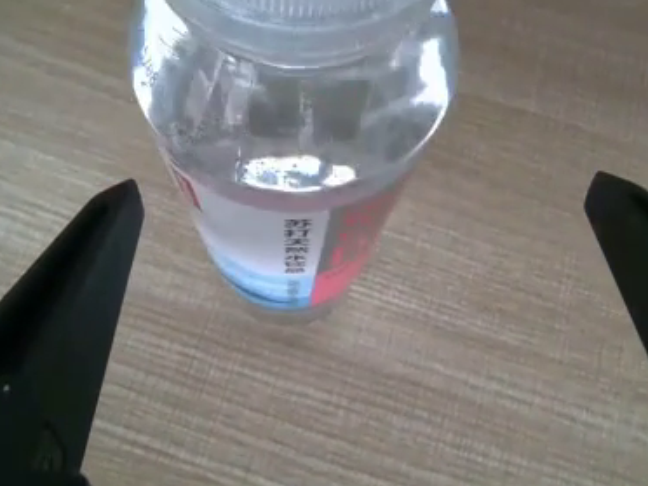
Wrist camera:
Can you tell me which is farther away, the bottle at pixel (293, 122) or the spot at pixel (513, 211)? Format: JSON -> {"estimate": "spot at pixel (513, 211)"}
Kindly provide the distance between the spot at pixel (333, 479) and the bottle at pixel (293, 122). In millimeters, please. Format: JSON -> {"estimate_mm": 182}
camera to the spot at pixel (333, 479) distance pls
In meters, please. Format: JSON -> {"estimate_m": 0.225}
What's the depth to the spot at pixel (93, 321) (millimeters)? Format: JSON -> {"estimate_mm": 95}
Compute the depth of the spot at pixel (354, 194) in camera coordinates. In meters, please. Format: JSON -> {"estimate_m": 0.091}
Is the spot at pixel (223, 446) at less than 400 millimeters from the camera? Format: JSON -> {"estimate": true}
